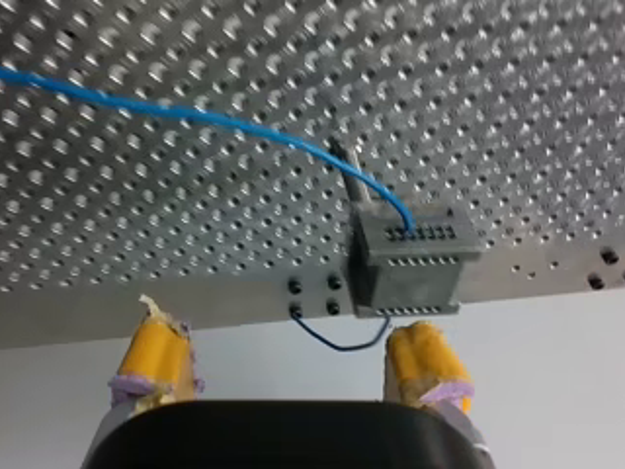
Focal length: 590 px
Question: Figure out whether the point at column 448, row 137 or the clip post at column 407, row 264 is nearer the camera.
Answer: the clip post at column 407, row 264

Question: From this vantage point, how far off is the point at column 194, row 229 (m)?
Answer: ~0.381 m

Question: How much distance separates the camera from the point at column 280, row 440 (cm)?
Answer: ~7.8 cm

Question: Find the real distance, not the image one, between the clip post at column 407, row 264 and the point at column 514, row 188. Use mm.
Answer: ~200 mm

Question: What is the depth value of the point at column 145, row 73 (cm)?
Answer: ~30.1 cm

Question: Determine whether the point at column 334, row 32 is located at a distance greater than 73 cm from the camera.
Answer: no

